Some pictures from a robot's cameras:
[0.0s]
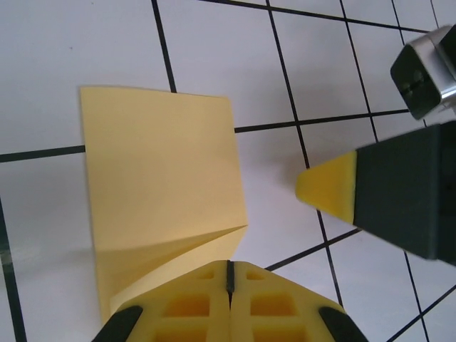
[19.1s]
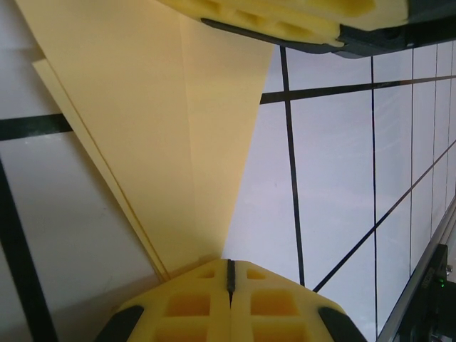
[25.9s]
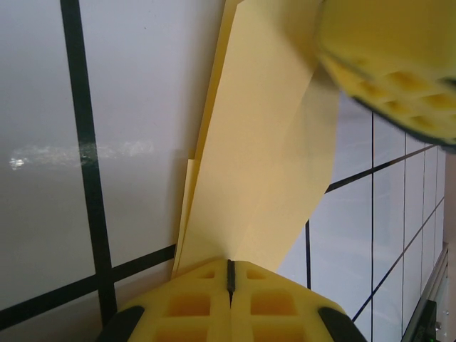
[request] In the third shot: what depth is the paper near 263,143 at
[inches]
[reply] 4.1 in
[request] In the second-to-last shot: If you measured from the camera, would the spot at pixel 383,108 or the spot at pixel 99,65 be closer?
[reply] The spot at pixel 99,65
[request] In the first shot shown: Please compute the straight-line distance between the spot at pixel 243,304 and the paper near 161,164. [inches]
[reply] 4.7 in
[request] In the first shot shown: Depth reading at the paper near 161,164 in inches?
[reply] 6.7 in
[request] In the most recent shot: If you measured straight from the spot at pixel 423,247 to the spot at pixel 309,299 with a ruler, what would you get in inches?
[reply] 15.8 in
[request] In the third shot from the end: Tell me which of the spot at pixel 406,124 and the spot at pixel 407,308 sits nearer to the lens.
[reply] The spot at pixel 407,308
